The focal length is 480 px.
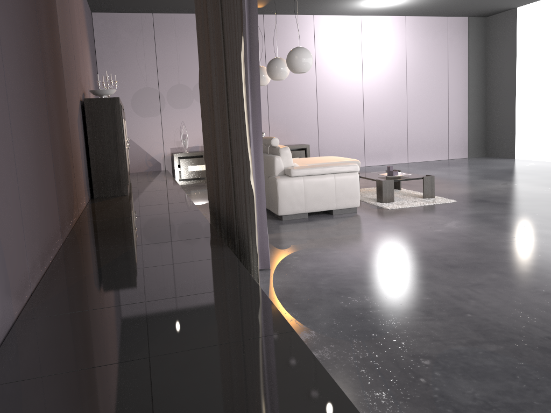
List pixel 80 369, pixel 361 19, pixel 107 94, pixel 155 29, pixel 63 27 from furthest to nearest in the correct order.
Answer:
pixel 361 19
pixel 155 29
pixel 107 94
pixel 63 27
pixel 80 369

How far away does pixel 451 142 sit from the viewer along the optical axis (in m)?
10.3

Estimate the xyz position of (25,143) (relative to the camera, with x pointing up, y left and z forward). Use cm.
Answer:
(20, 124, 237)

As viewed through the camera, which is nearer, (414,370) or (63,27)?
(414,370)

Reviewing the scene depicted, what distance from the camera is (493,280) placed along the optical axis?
2914mm

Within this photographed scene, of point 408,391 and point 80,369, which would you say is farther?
point 408,391

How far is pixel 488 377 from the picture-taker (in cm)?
186

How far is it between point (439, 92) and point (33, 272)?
938 cm

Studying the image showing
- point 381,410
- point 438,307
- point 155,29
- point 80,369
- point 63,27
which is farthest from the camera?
point 155,29

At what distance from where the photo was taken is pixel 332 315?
2516mm

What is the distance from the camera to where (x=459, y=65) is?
10.2 metres

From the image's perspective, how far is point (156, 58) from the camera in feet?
27.6

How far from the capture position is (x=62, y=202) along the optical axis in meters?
3.31

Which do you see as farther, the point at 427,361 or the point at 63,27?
the point at 63,27

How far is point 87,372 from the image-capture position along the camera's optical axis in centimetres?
146

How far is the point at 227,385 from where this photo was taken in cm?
135

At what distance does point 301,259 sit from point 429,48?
7803 millimetres

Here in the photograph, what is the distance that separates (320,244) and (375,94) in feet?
21.1

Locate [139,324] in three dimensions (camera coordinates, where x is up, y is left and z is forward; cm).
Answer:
(-53, 51, 181)

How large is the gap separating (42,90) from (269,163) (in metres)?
2.58

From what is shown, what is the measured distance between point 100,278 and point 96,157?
10.1 feet

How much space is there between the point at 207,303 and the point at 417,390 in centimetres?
88

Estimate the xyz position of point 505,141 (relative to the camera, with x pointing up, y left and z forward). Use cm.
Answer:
(87, -484, 1002)
